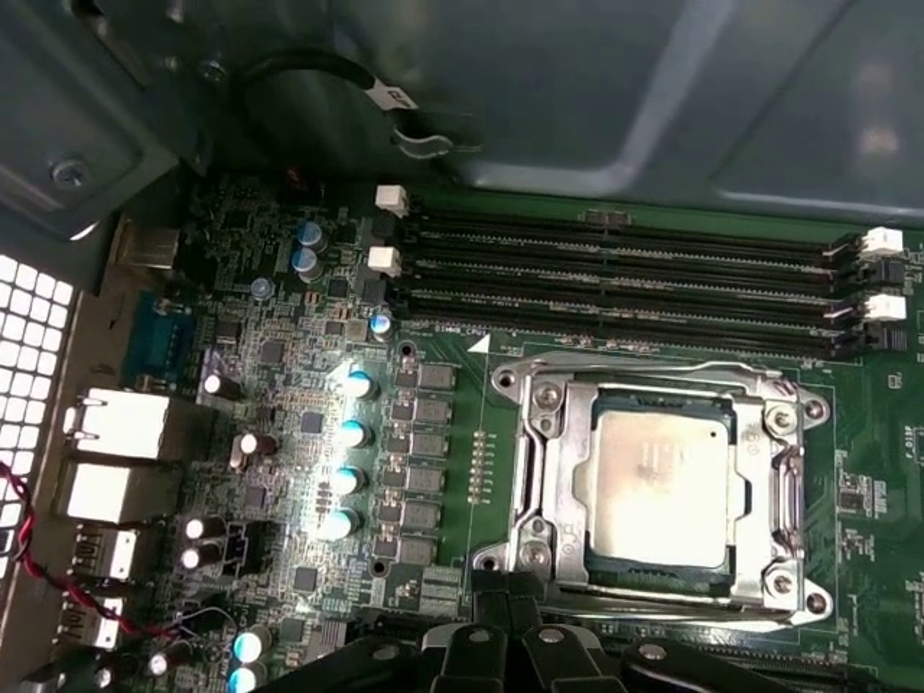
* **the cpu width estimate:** 1.7 in
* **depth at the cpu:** 6.4 in
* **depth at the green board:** 7.1 in
